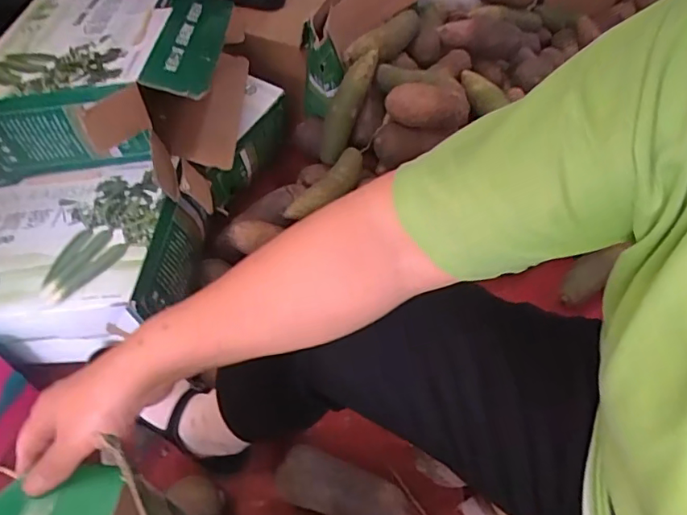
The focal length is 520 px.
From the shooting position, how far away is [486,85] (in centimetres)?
107.0

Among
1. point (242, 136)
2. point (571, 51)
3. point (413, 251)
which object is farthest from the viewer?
point (571, 51)

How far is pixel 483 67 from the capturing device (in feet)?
3.675

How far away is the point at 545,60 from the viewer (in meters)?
1.220

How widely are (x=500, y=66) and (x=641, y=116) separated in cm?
101.7

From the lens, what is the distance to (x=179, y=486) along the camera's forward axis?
648mm

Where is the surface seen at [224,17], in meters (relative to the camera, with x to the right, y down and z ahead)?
(-0.226, -0.455, 0.993)

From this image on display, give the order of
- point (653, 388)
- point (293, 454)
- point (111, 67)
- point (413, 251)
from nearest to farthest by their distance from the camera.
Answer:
1. point (653, 388)
2. point (413, 251)
3. point (293, 454)
4. point (111, 67)

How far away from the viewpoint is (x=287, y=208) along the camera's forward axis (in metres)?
0.916

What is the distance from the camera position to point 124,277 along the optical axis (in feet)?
2.143

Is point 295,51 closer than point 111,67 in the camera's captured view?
No

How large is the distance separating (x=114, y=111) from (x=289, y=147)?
0.393m

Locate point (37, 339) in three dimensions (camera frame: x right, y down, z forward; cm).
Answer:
(-41.4, 11.1, 70.9)

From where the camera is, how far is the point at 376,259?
1.102 ft

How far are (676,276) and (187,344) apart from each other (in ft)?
0.905

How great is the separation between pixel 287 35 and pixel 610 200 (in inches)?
39.25

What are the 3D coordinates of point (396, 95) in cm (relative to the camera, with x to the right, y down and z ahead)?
(9.5, -29.1, 94.0)

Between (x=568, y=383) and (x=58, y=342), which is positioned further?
(x=58, y=342)

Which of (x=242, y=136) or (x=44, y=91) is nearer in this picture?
(x=44, y=91)

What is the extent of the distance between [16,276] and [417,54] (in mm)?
837

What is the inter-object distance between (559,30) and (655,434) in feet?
4.225

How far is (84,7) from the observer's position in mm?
904

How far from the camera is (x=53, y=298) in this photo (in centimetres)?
65.5
